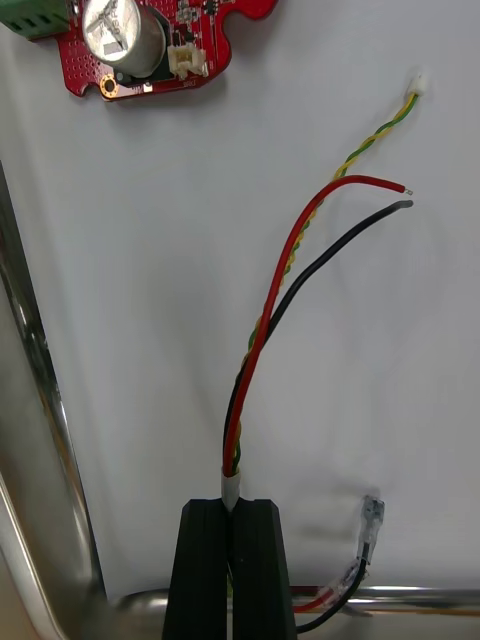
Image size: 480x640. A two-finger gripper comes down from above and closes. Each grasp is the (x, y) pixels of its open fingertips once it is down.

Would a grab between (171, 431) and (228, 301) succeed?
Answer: No

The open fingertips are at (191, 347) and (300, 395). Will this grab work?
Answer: Yes

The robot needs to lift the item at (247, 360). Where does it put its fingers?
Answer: [[219, 429], [277, 293]]

